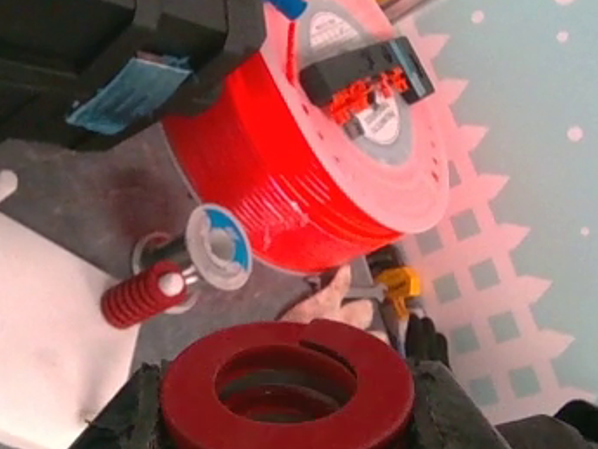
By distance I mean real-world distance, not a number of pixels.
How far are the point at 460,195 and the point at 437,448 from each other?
2.518ft

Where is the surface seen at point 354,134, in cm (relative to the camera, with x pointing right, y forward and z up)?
(4.8, 58.4, 7.8)

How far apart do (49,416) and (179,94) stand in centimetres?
20.7

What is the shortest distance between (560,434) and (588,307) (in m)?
0.663

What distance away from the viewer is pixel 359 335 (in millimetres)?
95

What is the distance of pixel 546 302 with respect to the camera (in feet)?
2.484

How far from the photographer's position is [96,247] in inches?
18.99

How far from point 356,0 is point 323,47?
0.136 meters

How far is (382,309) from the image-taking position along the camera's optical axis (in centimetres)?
77.6

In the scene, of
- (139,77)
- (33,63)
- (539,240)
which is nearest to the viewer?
(33,63)

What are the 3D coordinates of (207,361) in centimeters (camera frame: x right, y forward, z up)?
(-1.2, 9.0, -1.8)

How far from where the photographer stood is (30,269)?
418 millimetres

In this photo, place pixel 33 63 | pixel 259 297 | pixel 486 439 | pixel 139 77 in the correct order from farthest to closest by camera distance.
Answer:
1. pixel 259 297
2. pixel 139 77
3. pixel 33 63
4. pixel 486 439

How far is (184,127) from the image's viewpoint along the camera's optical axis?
22.19 inches

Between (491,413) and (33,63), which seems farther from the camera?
(491,413)

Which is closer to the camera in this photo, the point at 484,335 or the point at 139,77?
the point at 139,77

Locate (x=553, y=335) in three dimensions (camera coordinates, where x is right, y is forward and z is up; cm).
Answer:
(28.3, 75.4, -12.2)

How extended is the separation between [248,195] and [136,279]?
6.08 inches

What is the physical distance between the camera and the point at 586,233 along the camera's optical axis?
72.9 cm

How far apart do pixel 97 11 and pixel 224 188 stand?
0.249m

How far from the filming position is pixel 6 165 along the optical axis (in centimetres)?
44.9

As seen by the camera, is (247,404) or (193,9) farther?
(193,9)

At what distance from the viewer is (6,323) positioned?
1.288 feet
